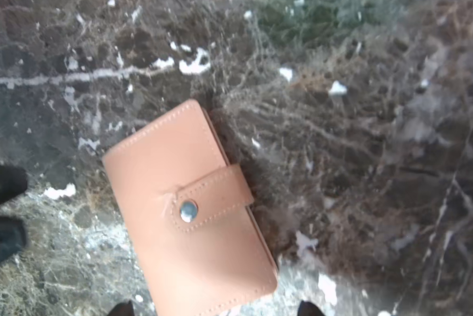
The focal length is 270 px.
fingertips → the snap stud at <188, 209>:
59 mm
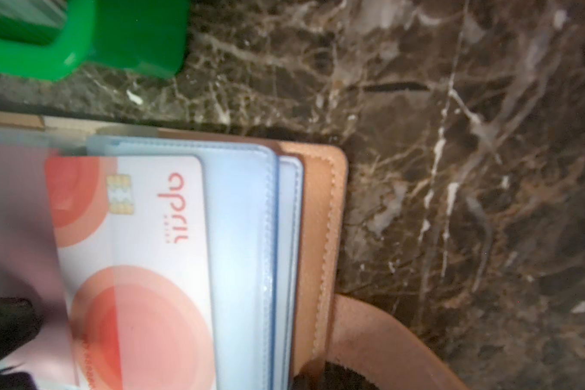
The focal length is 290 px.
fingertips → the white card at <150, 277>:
60 mm
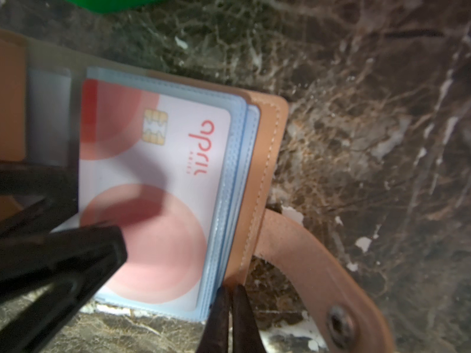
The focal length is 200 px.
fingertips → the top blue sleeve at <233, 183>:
53 mm
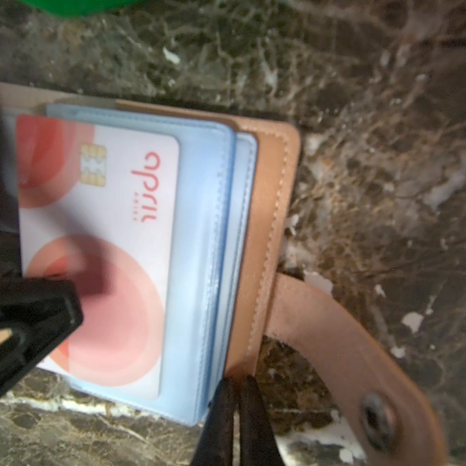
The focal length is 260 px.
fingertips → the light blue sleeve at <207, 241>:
54 mm
